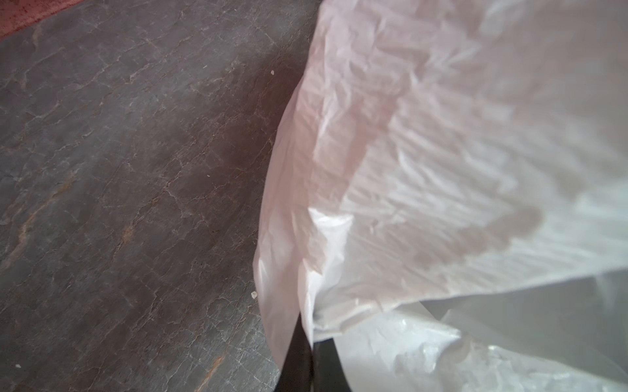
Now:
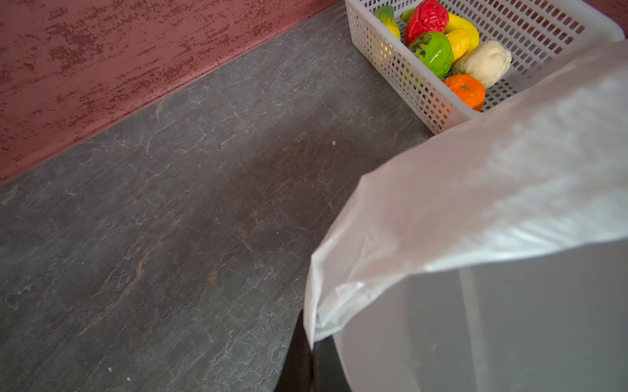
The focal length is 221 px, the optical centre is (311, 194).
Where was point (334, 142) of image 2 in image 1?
[272, 72]
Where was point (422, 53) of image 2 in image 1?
out of view
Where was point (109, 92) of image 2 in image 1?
out of view
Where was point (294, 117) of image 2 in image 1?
[224, 44]
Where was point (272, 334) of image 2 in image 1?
[207, 287]
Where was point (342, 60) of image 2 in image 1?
out of view
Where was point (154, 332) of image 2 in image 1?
[51, 305]
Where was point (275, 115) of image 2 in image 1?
[200, 41]
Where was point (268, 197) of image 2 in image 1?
[195, 136]
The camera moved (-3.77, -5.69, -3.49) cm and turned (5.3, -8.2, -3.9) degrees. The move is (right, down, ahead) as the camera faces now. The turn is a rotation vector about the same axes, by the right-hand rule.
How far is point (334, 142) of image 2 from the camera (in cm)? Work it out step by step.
Same point in image 1: (272, 72)
Lens distortion: small, but non-square pixels can throw off triangulation
Estimated depth: about 38.1 cm
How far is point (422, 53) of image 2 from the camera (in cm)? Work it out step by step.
Same point in image 1: out of view, so can't triangulate
Estimated depth: about 34.3 cm
